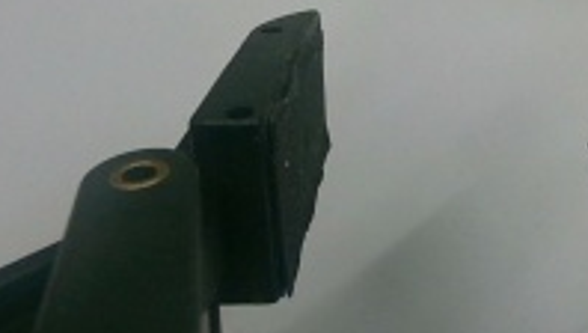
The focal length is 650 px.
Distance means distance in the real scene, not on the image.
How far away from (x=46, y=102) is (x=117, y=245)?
9.5 cm

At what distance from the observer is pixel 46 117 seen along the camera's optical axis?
152mm

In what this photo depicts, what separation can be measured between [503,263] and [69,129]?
9.6cm

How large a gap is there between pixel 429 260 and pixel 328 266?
0.02m

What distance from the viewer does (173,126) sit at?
0.15 metres

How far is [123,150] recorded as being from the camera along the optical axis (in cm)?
14.7

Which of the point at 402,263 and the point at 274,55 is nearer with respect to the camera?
the point at 274,55

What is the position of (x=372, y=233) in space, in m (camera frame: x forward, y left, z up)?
(0.134, -0.017, -0.014)

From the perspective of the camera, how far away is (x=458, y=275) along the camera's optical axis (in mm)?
129

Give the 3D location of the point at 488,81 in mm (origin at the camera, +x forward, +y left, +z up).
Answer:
(155, -48, 21)

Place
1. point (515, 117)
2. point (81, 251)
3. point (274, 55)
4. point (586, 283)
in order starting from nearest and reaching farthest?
point (81, 251), point (274, 55), point (586, 283), point (515, 117)

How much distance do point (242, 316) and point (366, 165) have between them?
41 mm

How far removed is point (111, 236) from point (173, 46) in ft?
0.33

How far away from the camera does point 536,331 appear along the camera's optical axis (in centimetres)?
12.2

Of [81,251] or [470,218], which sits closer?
[81,251]

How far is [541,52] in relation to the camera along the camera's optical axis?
0.523 feet

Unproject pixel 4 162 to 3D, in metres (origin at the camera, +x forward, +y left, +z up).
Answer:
(0.146, 0.058, 0.002)

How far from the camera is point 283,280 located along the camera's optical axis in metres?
0.09

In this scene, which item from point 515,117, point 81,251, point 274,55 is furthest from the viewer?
point 515,117

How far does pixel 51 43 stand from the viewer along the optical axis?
164mm

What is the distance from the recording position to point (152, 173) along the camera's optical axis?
81 mm

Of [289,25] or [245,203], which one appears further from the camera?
[289,25]
